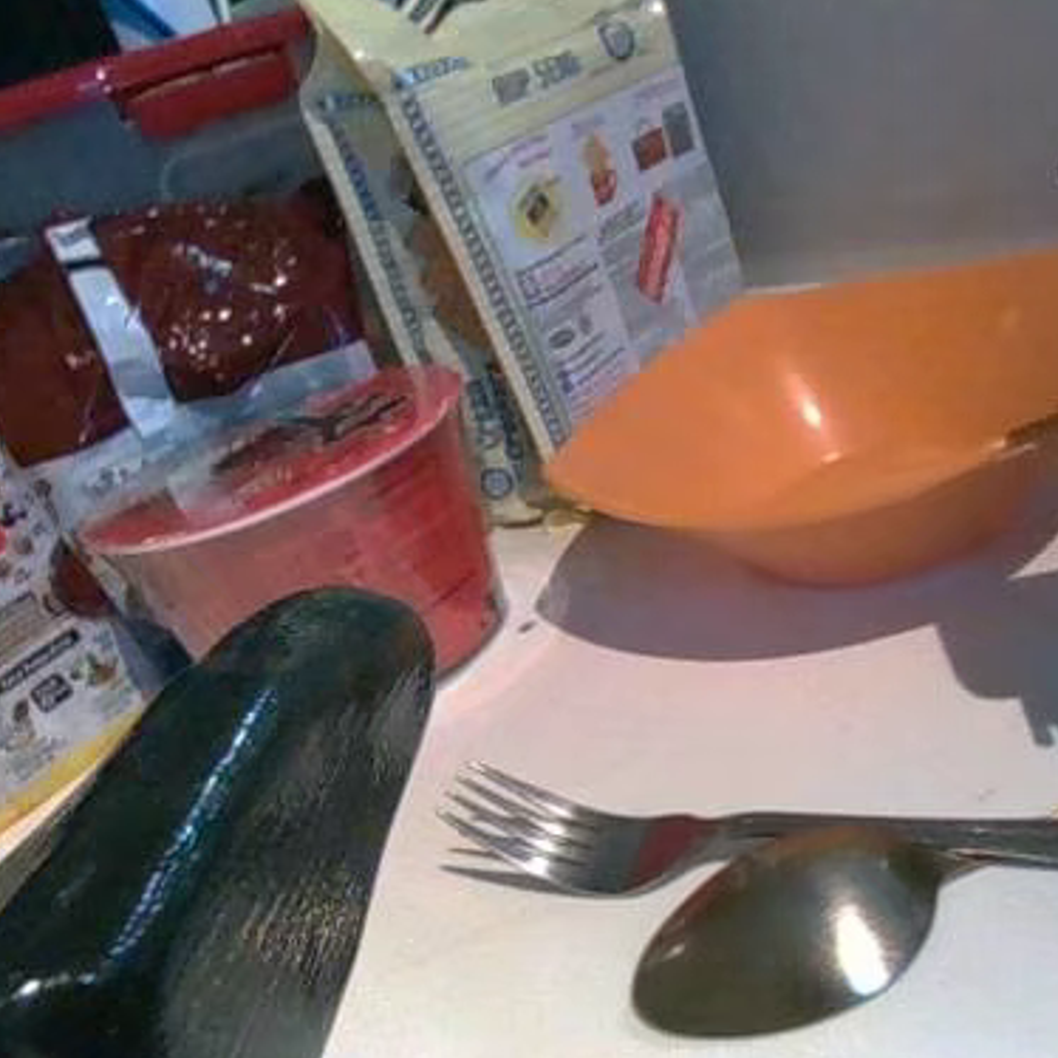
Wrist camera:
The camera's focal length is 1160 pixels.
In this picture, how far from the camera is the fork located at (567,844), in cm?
I'd say 27.4 cm.
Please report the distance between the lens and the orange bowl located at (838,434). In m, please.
The camera is 0.421 m from the orange bowl located at (838,434).
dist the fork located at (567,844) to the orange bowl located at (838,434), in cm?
It's about 20.3 cm.
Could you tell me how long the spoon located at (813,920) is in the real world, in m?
I'd put the spoon located at (813,920) at 0.073 m.
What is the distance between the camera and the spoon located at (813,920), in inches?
Close to 9.1 in.
